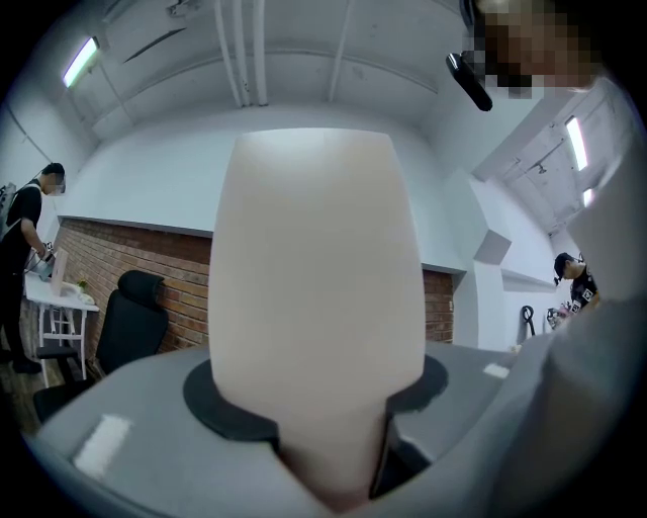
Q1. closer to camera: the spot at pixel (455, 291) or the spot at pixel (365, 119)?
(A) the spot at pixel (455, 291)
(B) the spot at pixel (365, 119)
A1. A

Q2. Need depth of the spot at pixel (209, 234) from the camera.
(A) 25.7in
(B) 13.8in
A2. A

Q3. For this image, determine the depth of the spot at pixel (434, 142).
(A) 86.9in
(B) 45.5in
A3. B

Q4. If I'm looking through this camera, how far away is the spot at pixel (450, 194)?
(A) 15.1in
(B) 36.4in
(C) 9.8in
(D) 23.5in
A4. B

